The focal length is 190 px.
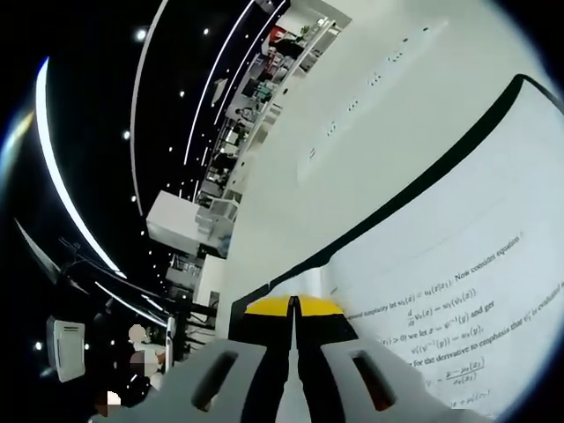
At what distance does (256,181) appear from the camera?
0.586m

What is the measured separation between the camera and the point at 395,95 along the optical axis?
0.393 ft

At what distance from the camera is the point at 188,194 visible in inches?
194.09

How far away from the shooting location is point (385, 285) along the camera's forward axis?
0.074 m

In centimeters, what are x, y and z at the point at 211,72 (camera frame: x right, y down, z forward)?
(-200.4, -369.4, 344.0)

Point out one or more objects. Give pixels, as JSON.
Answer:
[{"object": "printed page", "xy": [458, 292]}]

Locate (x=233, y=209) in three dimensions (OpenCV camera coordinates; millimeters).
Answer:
(-928, -105, 3019)

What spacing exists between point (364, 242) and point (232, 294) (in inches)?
14.34

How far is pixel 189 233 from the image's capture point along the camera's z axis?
3.794m

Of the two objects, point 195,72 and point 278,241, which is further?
point 195,72

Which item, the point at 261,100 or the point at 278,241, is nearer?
the point at 278,241

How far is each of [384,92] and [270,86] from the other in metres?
3.075

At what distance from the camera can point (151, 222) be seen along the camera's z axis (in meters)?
3.470

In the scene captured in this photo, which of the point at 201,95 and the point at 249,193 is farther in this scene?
the point at 201,95

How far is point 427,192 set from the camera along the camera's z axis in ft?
0.229

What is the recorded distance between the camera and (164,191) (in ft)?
13.176

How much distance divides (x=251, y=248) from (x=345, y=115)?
27.7cm

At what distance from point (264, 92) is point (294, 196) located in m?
5.657
